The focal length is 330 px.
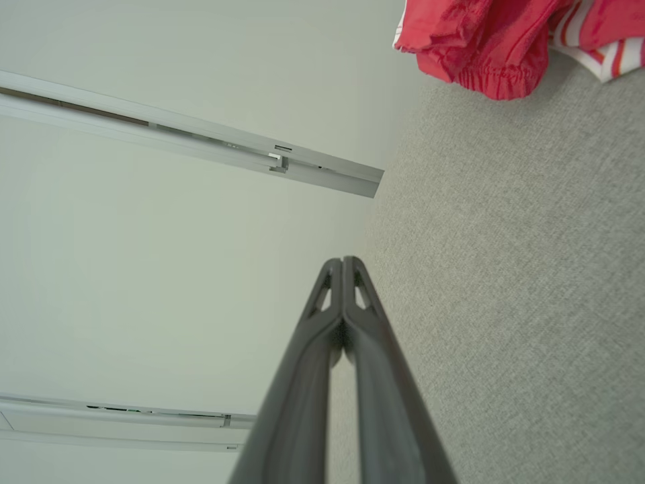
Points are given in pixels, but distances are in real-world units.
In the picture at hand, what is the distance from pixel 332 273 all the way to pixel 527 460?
0.14m

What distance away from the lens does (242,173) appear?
735 millimetres

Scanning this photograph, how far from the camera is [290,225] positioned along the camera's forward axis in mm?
816

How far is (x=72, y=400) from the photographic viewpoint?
1.16 m

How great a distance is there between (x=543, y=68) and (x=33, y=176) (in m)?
0.92

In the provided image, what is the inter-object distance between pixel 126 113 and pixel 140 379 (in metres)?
0.88

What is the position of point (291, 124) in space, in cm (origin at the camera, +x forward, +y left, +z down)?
(67.4, 6.4, -24.0)

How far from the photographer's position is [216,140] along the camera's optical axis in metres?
0.70

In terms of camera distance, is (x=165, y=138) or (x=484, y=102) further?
(x=165, y=138)

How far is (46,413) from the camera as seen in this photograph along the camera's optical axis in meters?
1.12

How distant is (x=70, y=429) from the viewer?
1.13 metres

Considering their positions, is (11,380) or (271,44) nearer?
(271,44)

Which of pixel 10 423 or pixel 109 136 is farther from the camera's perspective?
pixel 10 423

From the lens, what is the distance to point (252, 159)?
718 mm

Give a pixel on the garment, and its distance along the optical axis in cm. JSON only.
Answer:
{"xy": [506, 40], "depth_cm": 15.3}

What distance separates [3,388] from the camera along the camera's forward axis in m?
1.04

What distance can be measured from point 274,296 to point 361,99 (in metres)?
0.56

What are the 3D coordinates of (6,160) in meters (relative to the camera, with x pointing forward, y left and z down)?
(0.688, 0.669, -0.171)
